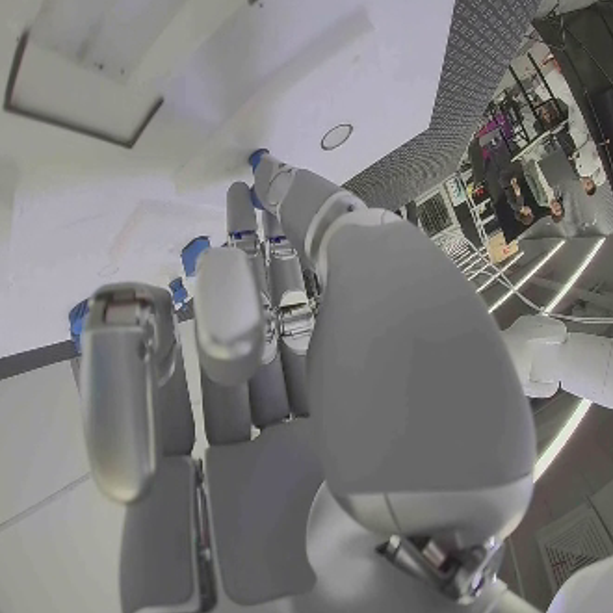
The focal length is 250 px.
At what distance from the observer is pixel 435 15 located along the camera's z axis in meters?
0.075

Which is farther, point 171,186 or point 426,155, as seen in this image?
point 426,155

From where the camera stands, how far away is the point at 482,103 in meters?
0.189

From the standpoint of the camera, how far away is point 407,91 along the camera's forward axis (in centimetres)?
13.2

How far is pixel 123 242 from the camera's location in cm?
13.2

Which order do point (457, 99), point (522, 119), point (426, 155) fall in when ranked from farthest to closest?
1. point (522, 119)
2. point (426, 155)
3. point (457, 99)

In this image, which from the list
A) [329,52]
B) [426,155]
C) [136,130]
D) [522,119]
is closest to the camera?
[136,130]

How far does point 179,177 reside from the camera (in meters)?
0.111

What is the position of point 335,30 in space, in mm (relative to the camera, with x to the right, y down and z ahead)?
(9, -86, 72)

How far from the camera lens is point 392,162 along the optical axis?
0.256m

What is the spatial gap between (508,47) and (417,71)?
101 millimetres

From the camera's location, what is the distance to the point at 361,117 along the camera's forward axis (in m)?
0.138

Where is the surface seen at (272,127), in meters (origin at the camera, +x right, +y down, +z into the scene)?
(-0.018, -0.069, 0.108)

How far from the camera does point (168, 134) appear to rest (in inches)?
3.30

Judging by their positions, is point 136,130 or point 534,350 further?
point 534,350

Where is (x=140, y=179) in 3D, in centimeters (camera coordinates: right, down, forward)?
(-7.9, -4.5, 9.7)

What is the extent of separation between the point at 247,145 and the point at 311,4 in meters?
0.064

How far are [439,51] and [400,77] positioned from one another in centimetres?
2.9

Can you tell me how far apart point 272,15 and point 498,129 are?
8.334 feet

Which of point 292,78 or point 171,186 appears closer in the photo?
point 292,78

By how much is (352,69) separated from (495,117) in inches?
100.49

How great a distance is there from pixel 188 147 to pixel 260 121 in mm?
35

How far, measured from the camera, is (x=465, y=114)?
20.5 centimetres
